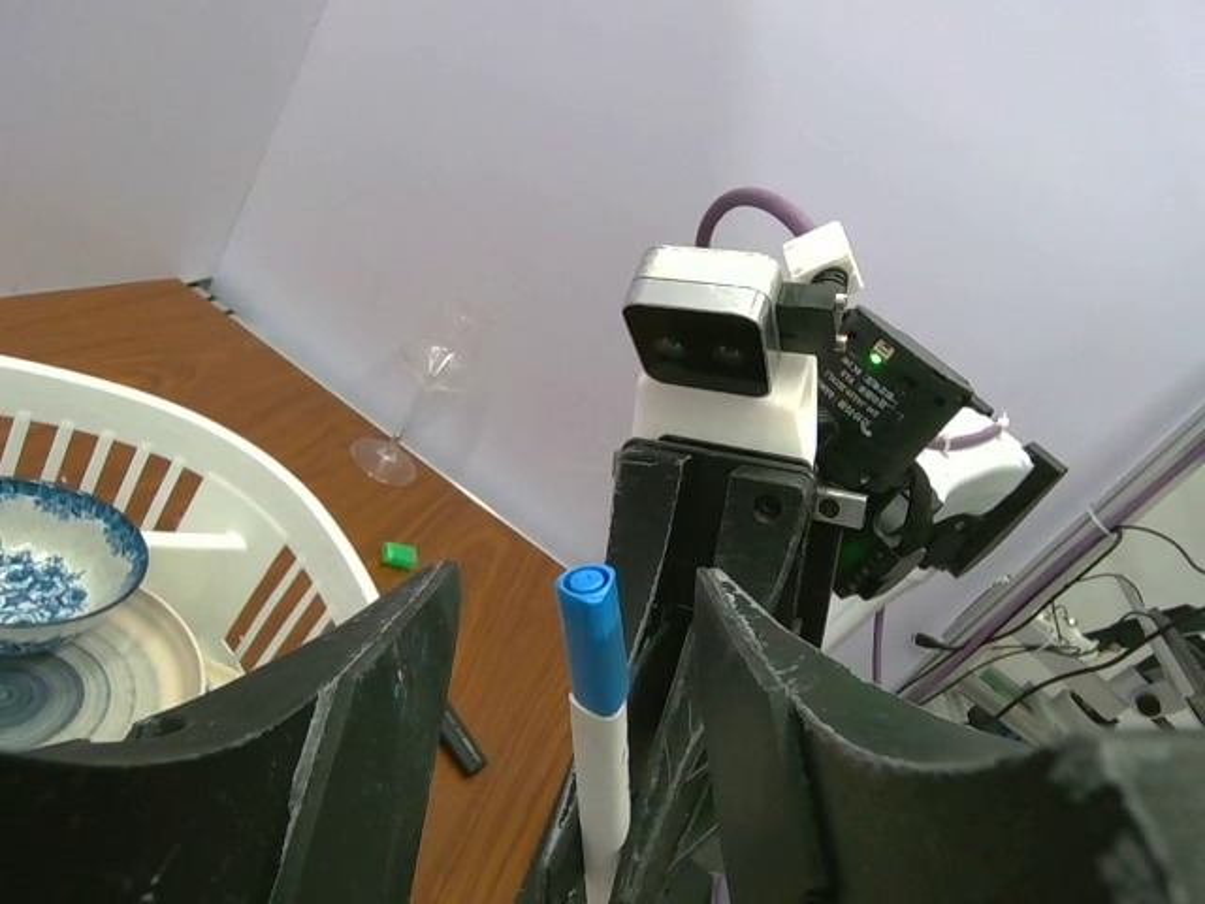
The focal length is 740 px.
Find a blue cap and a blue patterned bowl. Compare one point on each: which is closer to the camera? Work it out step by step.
Blue cap: at (588, 592), depth: about 14.3 cm
Blue patterned bowl: at (72, 554), depth: about 44.2 cm
Comparison: 14.3 < 44.2
Answer: blue cap
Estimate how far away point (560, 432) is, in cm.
93.2
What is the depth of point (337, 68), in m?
0.854
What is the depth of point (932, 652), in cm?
88.3
